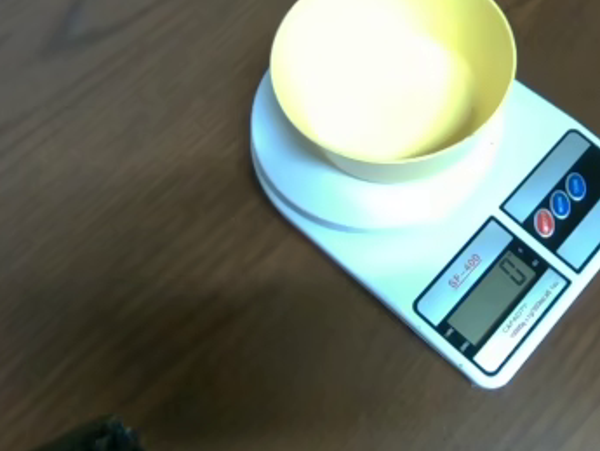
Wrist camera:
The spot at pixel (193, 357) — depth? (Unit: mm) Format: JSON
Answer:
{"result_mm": 321}
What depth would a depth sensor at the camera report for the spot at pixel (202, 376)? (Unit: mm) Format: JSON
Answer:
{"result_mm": 315}
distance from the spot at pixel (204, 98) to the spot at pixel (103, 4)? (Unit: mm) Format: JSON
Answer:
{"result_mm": 120}
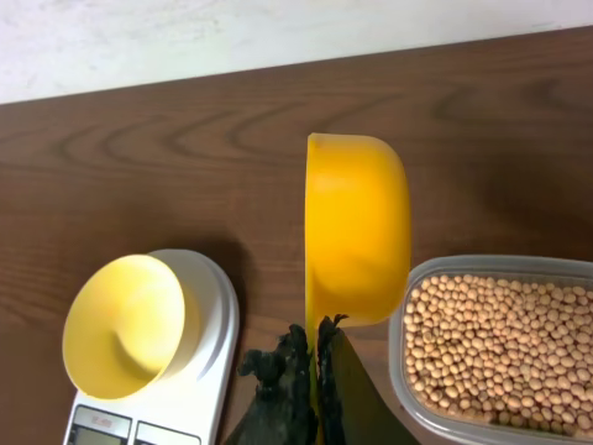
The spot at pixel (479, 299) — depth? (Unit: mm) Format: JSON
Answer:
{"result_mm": 282}
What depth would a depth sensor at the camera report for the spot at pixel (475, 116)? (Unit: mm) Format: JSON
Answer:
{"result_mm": 405}
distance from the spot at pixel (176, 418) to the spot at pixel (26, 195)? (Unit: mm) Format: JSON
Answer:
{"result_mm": 409}
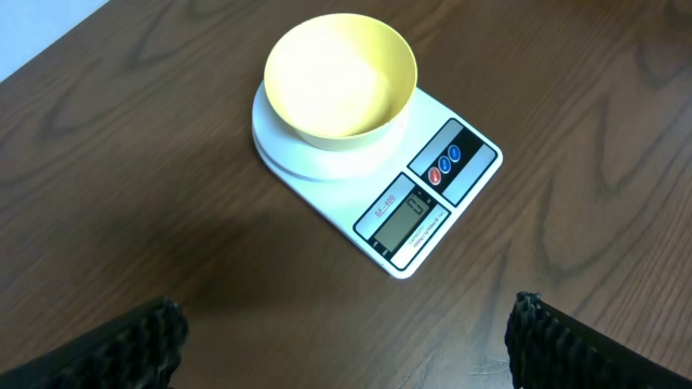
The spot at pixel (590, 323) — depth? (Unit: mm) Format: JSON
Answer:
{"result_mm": 276}
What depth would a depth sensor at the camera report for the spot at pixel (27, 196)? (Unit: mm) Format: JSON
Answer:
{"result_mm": 338}
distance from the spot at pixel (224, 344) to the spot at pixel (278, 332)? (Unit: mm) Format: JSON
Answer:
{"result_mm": 45}
